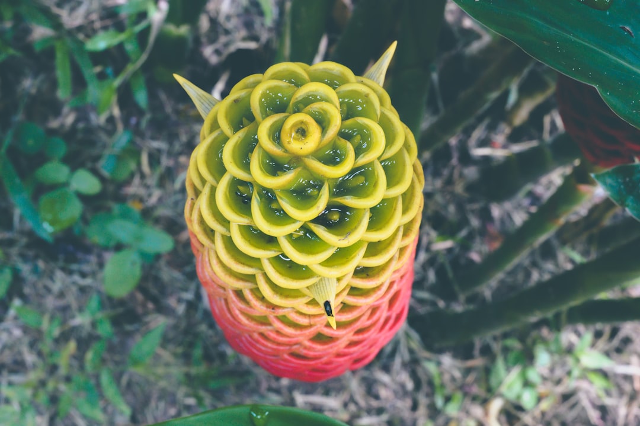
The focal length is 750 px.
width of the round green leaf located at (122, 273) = 0.020m.
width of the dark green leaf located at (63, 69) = 0.008m.
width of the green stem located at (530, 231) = 0.013m.
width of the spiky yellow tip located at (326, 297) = 0.008m.
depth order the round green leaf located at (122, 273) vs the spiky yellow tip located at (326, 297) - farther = The round green leaf.
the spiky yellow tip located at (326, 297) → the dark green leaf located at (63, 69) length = 0.240m.
